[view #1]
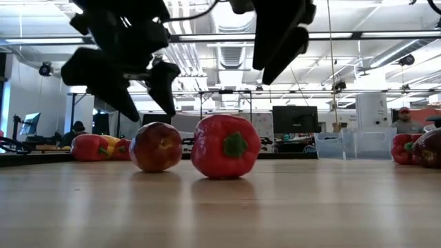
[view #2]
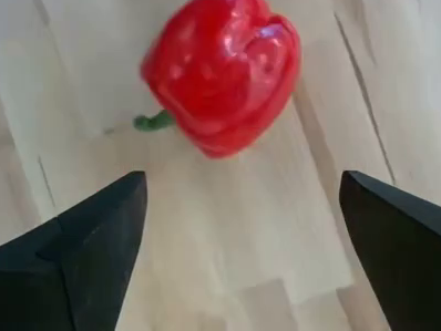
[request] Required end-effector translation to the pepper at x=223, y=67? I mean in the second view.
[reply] 0.009 metres to the left, then 0.026 metres up, then 0.065 metres forward
